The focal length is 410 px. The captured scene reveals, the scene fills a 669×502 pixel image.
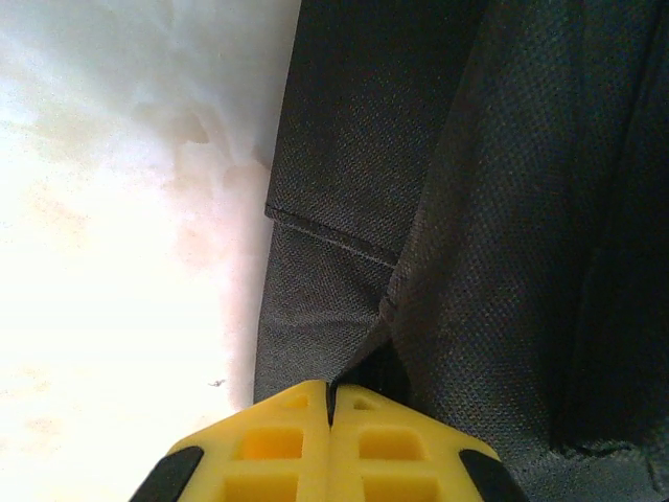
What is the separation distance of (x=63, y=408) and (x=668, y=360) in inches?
7.38

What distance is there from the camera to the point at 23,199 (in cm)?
12.4

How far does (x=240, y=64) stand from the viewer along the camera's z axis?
13.7cm

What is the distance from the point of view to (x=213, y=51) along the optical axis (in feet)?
0.43

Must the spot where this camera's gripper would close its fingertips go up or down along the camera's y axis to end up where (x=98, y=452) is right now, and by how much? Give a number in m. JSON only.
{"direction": "down", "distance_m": 0.049}

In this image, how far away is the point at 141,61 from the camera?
0.12 meters

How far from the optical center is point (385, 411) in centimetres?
7.6

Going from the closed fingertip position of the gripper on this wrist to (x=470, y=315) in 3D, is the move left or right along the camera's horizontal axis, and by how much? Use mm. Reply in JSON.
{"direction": "right", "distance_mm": 28}

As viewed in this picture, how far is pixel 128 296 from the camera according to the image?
151 mm

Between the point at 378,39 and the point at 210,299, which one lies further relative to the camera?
the point at 210,299

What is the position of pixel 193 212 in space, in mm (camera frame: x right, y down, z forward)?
(-49, -15, 150)

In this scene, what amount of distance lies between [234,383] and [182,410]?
0.082 ft

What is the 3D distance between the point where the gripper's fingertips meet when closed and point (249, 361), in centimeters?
10.2

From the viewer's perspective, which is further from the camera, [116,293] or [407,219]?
[116,293]

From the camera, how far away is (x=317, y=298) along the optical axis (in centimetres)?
14.0

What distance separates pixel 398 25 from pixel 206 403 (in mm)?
167

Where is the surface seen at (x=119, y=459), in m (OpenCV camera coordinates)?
(-0.090, 0.089, 0.177)

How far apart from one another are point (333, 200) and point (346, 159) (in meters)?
0.01

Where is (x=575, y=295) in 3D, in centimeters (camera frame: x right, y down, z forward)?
(5.3, 0.9, 8.7)

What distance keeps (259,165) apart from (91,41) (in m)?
0.06

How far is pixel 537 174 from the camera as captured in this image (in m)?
0.08

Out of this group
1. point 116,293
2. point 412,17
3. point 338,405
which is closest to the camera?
point 338,405

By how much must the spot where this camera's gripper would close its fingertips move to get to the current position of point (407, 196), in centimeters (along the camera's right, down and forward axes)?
(2.2, -5.1, 2.4)

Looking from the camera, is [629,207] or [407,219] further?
[407,219]

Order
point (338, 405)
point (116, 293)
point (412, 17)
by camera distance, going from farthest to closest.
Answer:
point (116, 293) > point (412, 17) > point (338, 405)

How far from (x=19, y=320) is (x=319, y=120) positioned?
12.0 centimetres

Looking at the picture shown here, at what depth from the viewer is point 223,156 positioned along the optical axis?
14.7cm
